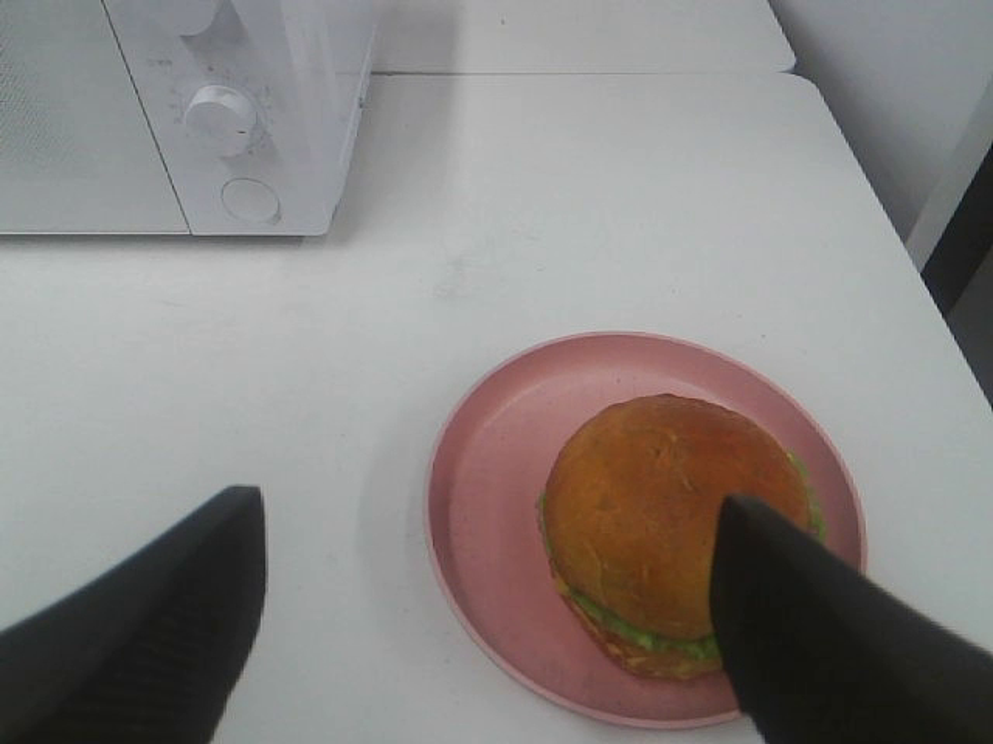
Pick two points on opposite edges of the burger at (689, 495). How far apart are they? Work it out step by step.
Real size ≈ 11.1 cm
Edge pixels: (586, 629), (748, 420)
Size in the image = √((748 − 586)² + (629 − 420)²) = 264 px
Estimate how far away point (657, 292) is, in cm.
50.6
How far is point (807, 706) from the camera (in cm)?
9.3
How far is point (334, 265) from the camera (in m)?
0.526
